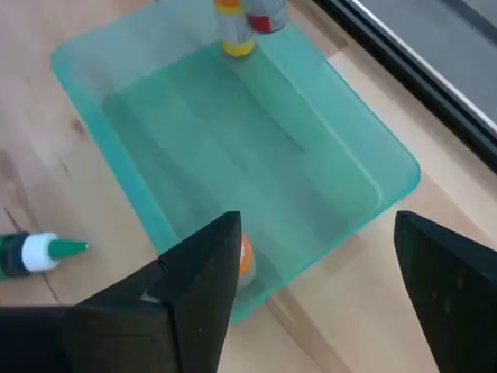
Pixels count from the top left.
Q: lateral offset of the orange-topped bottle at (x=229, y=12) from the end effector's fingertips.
Left by 6.6 cm

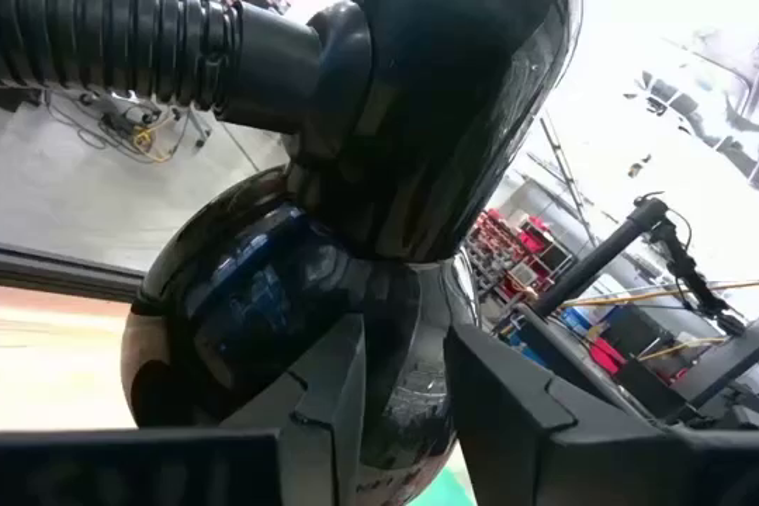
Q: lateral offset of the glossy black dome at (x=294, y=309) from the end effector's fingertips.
Left by 2.7 cm

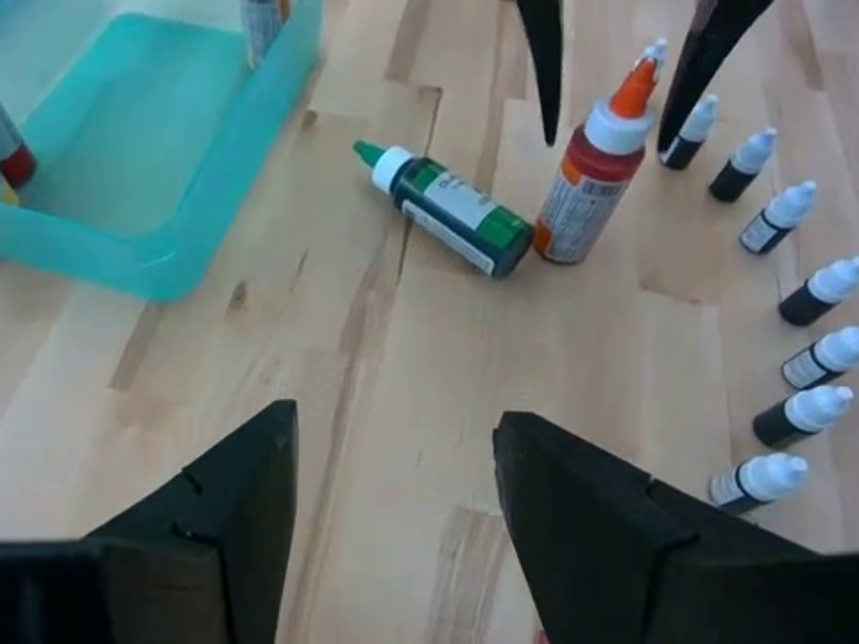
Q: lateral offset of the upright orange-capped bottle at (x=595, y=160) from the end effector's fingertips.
Right by 10.2 cm

